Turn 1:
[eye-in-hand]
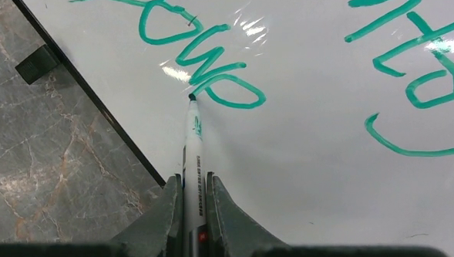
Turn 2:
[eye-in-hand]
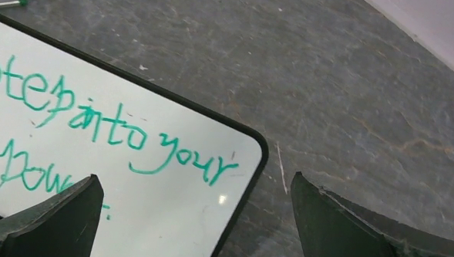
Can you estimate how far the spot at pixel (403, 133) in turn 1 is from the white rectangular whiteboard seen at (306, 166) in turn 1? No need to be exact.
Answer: 2 inches
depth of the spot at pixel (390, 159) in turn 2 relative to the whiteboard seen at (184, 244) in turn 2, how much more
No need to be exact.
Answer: 6 inches
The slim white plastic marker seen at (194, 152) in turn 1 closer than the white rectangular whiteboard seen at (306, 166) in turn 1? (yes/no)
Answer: yes
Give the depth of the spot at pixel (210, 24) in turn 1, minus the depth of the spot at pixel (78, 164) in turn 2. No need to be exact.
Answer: -5 inches
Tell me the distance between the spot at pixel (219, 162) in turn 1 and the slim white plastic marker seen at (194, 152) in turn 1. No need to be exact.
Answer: 2 inches
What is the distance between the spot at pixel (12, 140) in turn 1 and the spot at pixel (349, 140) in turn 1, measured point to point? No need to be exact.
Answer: 8 inches
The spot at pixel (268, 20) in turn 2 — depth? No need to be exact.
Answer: 21 inches
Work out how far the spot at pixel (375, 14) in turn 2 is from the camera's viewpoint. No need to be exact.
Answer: 22 inches
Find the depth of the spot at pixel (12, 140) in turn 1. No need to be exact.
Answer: 8 inches
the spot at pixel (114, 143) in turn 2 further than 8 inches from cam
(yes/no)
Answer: yes
